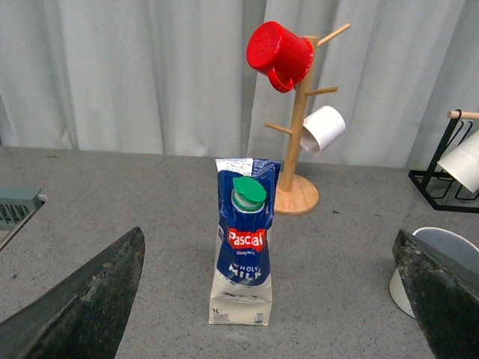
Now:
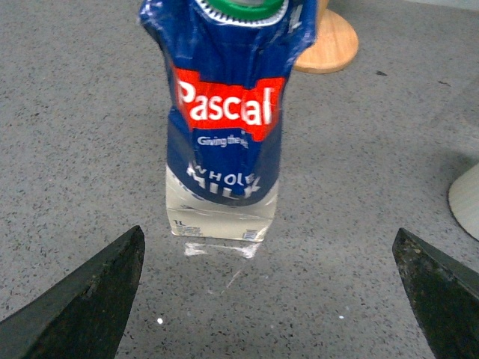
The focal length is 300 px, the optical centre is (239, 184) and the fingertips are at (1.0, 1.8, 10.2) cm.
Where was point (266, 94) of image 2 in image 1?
[260, 234]
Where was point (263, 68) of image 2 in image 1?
[258, 225]
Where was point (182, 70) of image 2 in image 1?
[231, 228]
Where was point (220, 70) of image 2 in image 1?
[243, 227]
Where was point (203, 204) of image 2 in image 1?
[235, 288]
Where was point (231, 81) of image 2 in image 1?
[247, 230]
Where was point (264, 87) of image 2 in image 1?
[259, 232]
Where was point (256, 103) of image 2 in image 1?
[256, 237]
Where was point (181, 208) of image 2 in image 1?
[221, 295]
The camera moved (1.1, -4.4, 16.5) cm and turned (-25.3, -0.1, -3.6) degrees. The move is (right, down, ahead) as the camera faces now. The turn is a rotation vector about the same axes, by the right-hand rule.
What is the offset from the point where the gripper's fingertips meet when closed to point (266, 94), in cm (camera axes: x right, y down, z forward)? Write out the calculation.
Same point in image 1: (260, 234)
Lens distortion: small
Without the rotation = (260, 234) rotated by (25.3, 0.1, 3.6) degrees = (262, 100)
Disparity in y = 100 − 94 = 6 px, too small to triangulate
Depth ≈ 9.2 cm
Right of the camera = (x − centre x) × depth / focal length = (266 − 239) × 9.2 / 300 = 0.8 cm
Down from the camera = (y − centre y) × depth / focal length = (94 − 184) × 9.2 / 300 = -2.8 cm
From the fingertips = (right, down, depth) − fingertips = (0.8, -2.8, 9.2) − (1.0, 1.8, 10.2) = (-0.2, -4.6, -1.0) cm
Between the fingers? no
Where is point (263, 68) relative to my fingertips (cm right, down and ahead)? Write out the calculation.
Same point in image 1: (258, 225)
Lens distortion: small
Without the rotation = (258, 225) rotated by (25.3, 0.1, 3.6) degrees = (261, 91)
Disparity in y = 91 − 68 = 23 px
Pixels from centre = 91 − 184 = -93 px
Depth = (focal length × move down − pixels from centre × move ahead) / disparity = (300 × (-4.4) − (-93) × 16.5) / 23 = (-1320 − (-1534.5)) / 23 = 214.5 / 23 = 9.3 cm
Right of the camera = (x − centre x) × depth / focal length = (263 − 239) × 9.3 / 300 = 0.7 cm
Down from the camera = (y − centre y) × depth / focal length = (68 − 184) × 9.3 / 300 = -3.6 cm
From the fingertips = (right, down, depth) − fingertips = (0.7, -3.6, 9.3) − (1.0, 1.8, 10.2) = (-0.3, -5.4, -0.9) cm
Between the fingers? no
